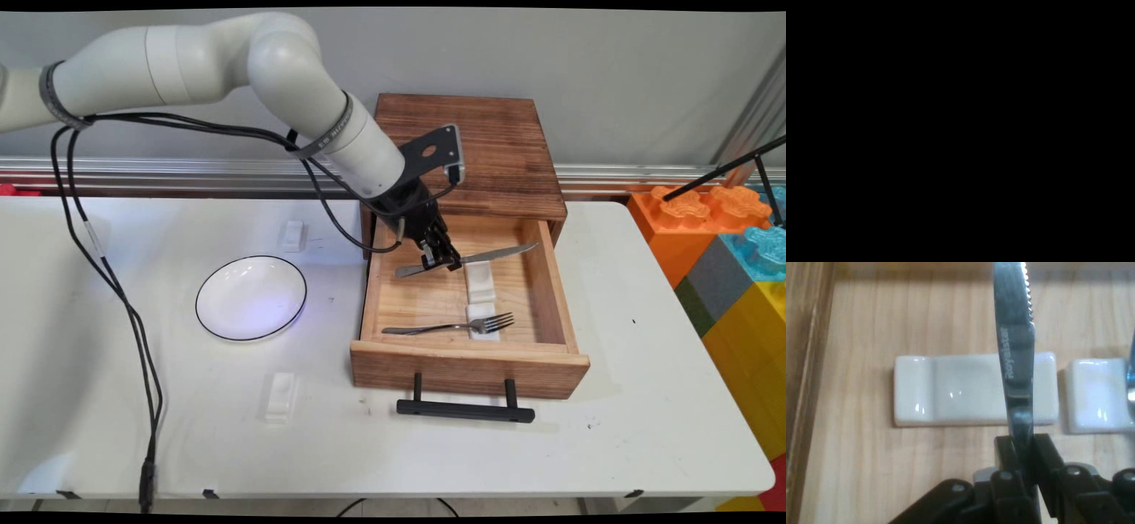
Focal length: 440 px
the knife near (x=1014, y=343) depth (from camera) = 17.1 cm
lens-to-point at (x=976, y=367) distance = 27.5 cm
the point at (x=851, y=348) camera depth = 30.3 cm
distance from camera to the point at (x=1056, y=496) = 14.0 cm
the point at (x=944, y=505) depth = 12.3 cm
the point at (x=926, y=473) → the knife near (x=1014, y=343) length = 13.5 cm
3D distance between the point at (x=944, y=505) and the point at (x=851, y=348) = 20.3 cm
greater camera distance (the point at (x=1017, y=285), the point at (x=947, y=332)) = the point at (x=947, y=332)
